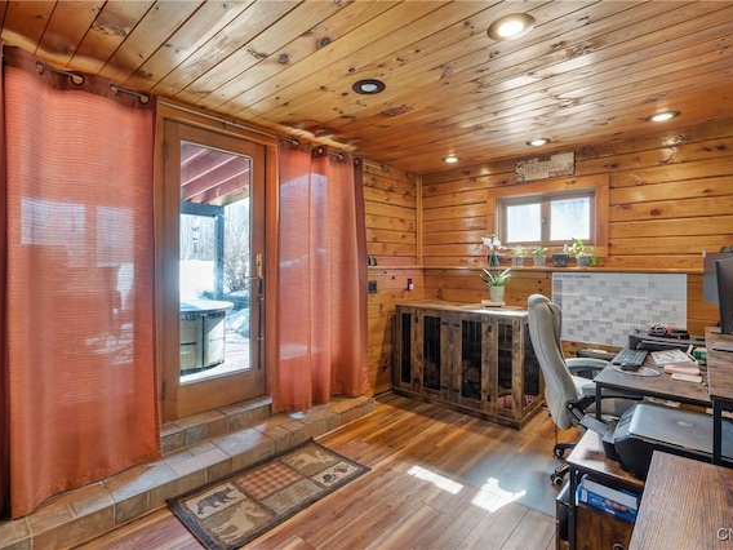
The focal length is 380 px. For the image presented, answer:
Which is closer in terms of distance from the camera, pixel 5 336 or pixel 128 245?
pixel 5 336

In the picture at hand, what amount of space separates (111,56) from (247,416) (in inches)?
92.8

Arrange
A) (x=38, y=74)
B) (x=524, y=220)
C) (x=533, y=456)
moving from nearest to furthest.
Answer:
(x=38, y=74) < (x=533, y=456) < (x=524, y=220)

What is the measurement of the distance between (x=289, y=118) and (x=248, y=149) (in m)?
0.43

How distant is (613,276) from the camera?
3.24 meters

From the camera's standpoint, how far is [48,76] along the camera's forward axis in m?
1.89

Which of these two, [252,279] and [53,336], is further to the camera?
[252,279]

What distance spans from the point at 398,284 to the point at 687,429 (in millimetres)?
2802

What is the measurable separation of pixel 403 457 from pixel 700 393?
1.74 metres

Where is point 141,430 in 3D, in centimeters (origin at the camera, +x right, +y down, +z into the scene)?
(-133, 91, 222)

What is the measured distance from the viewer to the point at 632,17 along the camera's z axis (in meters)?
1.63

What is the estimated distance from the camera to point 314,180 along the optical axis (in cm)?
319

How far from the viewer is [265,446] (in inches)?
101

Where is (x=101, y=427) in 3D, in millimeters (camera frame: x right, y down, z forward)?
(-1448, 834, 2056)

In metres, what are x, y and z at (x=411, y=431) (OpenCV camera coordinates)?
(0.35, 1.25, 3.08)

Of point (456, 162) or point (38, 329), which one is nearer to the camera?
point (38, 329)

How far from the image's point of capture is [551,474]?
243cm

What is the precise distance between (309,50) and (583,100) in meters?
1.73

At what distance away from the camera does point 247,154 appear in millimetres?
2927

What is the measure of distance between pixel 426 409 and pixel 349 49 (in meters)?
2.94

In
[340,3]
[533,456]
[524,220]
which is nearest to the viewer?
[340,3]

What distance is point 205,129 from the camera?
2.68 metres

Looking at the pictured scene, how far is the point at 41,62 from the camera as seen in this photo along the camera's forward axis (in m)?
1.84
